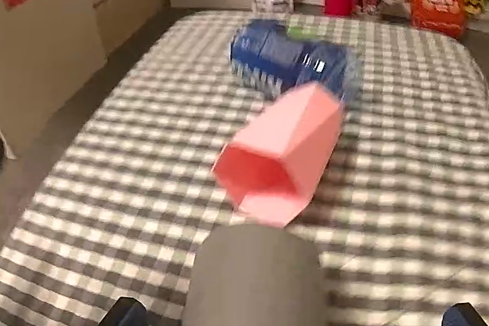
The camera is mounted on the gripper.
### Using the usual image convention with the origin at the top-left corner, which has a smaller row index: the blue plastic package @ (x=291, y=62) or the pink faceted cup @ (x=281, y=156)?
the blue plastic package

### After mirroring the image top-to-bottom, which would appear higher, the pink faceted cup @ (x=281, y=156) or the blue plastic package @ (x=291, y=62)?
the pink faceted cup

